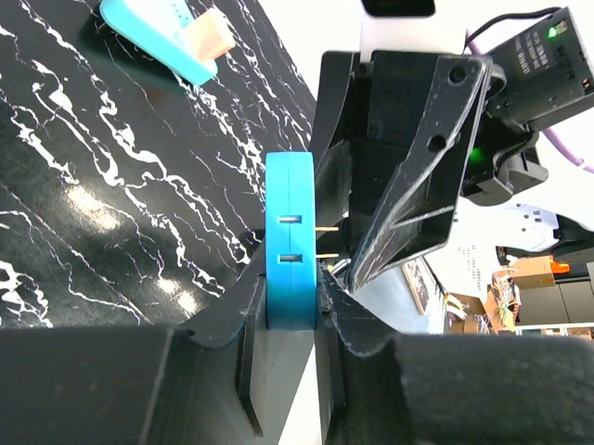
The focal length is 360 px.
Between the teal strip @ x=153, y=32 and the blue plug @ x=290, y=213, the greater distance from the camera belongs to the teal strip.
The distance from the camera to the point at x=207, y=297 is forty centimetres.
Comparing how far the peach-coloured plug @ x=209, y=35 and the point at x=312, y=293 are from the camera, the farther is the peach-coloured plug @ x=209, y=35.
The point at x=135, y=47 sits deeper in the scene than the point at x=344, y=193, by sixteen centimetres.
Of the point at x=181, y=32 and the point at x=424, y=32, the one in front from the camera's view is the point at x=424, y=32.
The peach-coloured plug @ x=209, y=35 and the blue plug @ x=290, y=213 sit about thirty-six centimetres from each other.
